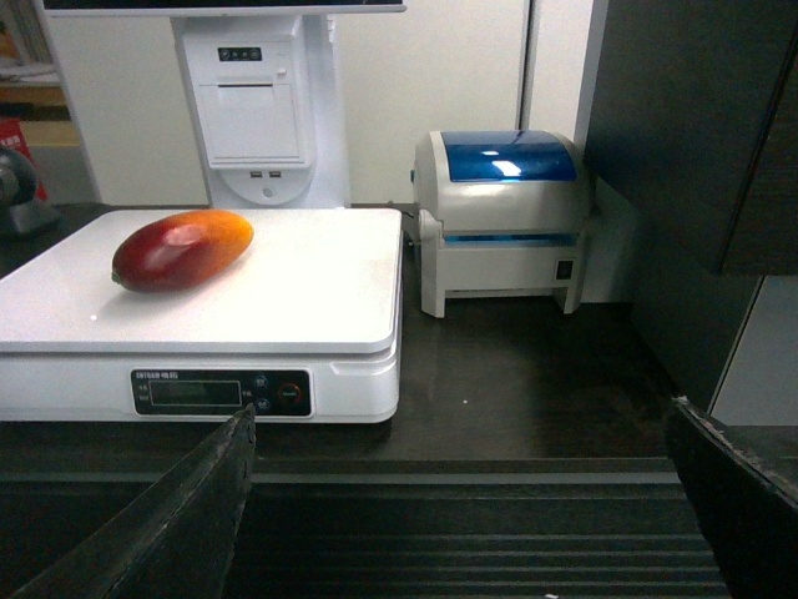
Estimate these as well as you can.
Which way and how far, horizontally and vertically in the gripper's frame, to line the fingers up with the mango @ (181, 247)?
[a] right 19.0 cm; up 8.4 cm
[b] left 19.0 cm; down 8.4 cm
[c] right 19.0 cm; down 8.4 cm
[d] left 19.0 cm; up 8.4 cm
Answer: [b]
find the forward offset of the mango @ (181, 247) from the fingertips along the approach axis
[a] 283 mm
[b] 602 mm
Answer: [a]
